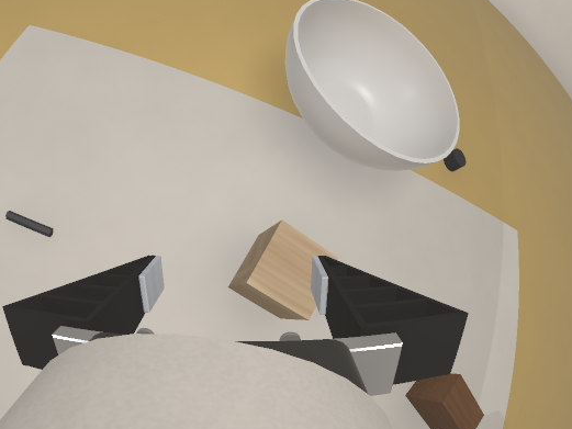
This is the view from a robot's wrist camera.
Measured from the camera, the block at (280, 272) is 0.16 metres away.
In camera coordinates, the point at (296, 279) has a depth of 0.17 metres.
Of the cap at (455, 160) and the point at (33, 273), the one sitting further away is the cap at (455, 160).
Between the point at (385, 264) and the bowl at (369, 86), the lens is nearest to the point at (385, 264).
